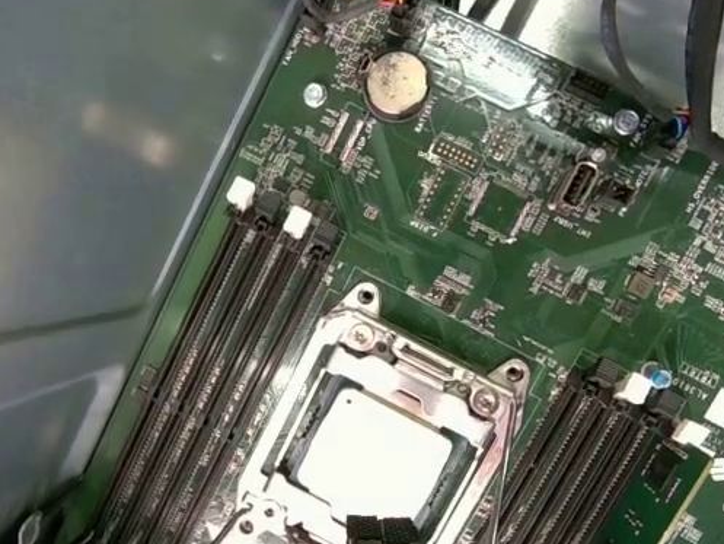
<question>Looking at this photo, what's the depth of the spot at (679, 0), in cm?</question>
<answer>19.9cm</answer>
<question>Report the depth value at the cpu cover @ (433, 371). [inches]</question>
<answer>7.4in</answer>
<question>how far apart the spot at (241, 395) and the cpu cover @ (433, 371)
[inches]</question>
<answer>2.6in</answer>
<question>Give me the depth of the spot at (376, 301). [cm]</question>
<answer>19.5cm</answer>
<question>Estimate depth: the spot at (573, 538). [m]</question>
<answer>0.190m</answer>
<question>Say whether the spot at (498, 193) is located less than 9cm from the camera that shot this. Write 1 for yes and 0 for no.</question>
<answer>0</answer>
